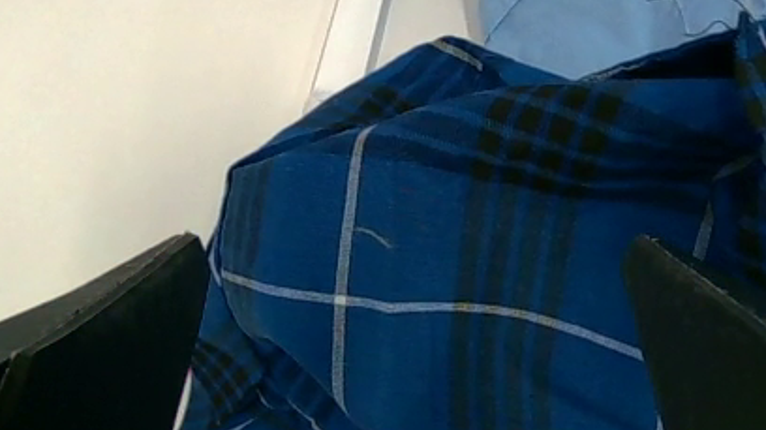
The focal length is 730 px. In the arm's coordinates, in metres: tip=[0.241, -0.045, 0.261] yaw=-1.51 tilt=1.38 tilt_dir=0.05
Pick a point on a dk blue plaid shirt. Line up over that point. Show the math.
Dk blue plaid shirt: at (417, 355)
Spot straight below the gripper: (400, 371)
Offset right in the picture ≈ 0.005 m
Offset up in the picture ≈ 0.005 m
Picture right, in the arm's axes = (cos(yaw), sin(yaw)) = (cos(-1.51), sin(-1.51)) = (0.061, -0.998)
Picture up, in the arm's axes = (-sin(yaw), cos(yaw)) = (0.998, 0.061)
Move = offset right · picture right + offset up · picture up = 0.005 · (0.061, -0.998) + 0.005 · (0.998, 0.061) = (0.005, -0.005) m
Goal = tip + move = (0.241, -0.045) + (0.005, -0.005) = (0.246, -0.050) m
Distance to move = √(0.005² + (-0.005)²) = 0.007 m
Lined up already (within 0.02 m)? 0.007 < 0.02, so yes
